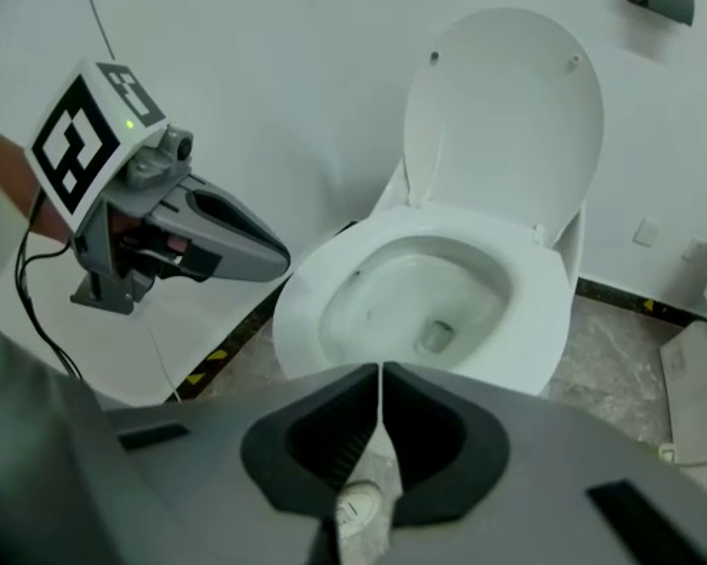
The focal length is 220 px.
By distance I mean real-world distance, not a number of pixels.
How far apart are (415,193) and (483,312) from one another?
304 millimetres

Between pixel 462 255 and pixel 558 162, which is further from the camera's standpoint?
pixel 462 255

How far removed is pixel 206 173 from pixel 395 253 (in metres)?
0.612

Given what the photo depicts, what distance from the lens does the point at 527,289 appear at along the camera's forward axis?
0.238m

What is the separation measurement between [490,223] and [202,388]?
0.949 metres

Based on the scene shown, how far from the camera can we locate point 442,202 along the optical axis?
417 mm

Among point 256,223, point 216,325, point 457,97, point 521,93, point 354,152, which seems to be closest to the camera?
point 256,223

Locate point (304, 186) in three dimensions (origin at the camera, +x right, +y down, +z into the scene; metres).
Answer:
(-0.212, -0.394, 0.839)

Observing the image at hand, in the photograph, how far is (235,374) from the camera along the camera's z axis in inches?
26.67

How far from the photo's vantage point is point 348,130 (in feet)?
2.539

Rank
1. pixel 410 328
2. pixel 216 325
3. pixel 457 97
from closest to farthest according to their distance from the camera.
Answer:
1. pixel 457 97
2. pixel 410 328
3. pixel 216 325

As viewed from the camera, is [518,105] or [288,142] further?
[288,142]

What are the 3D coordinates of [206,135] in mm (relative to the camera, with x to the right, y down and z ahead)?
(-453, -423, 500)

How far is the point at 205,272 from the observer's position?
0.112m

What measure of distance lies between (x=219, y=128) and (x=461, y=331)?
2.953ft

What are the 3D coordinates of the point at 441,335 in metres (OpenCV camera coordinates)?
(0.230, 0.144, 0.539)

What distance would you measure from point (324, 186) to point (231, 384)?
859mm

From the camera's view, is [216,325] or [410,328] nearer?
[410,328]

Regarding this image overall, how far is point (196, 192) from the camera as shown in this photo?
14.2 centimetres

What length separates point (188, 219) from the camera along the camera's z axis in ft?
0.345

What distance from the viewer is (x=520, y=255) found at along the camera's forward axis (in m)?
0.281

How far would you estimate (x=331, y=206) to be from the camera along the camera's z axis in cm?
99.3

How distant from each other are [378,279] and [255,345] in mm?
547
